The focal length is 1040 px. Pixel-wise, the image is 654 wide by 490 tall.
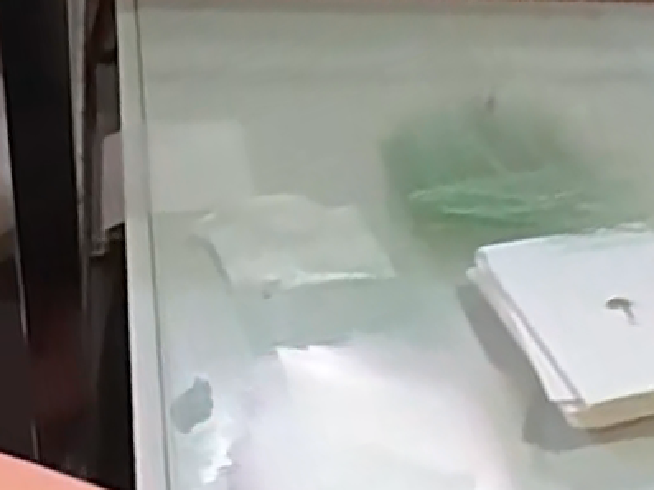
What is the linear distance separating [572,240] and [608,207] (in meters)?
0.025

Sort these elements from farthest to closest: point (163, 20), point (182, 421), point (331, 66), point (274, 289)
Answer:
point (331, 66) > point (163, 20) > point (274, 289) > point (182, 421)

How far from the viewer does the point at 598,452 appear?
0.493 m

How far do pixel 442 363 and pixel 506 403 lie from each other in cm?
3.6

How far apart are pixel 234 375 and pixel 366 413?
7.0 centimetres

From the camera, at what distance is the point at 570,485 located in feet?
1.554

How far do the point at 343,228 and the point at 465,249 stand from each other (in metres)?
0.069

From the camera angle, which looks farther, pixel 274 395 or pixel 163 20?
pixel 163 20

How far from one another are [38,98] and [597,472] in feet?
1.672

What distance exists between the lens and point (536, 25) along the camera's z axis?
83.9cm

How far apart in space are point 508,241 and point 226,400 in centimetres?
17.5

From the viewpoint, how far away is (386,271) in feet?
1.858

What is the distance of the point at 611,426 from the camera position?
19.64 inches

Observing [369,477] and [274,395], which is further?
[274,395]

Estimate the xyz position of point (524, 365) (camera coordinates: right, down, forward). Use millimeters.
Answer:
(95, 58, 522)

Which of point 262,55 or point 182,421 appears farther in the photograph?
point 262,55

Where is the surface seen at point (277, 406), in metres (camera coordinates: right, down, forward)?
(-0.023, 0.073, 0.471)

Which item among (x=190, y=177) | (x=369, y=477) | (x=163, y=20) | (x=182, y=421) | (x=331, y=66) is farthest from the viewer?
(x=331, y=66)

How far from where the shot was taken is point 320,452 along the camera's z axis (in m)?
0.439

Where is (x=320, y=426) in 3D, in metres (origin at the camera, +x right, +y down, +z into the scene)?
(-0.003, 0.078, 0.454)

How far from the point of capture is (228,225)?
0.571 metres

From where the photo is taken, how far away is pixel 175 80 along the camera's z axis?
0.780 metres

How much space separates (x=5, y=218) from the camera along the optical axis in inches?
25.82
